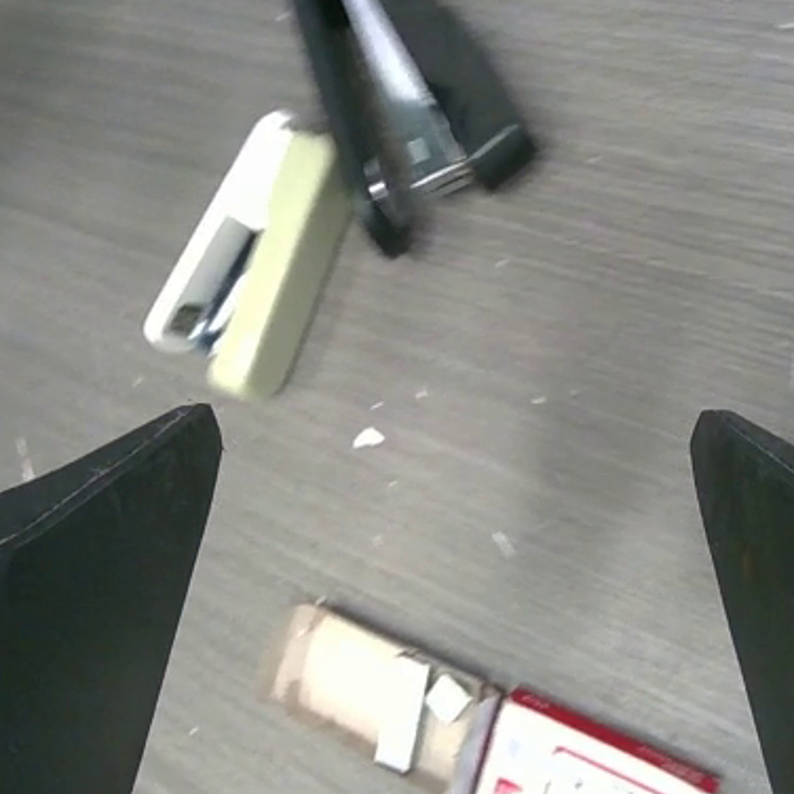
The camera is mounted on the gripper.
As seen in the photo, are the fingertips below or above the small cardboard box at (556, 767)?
above
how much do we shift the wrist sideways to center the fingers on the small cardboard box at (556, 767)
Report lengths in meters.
right by 0.031 meters
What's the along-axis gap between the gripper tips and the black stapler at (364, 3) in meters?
~0.209 meters
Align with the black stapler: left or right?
left
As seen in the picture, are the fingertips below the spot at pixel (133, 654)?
no
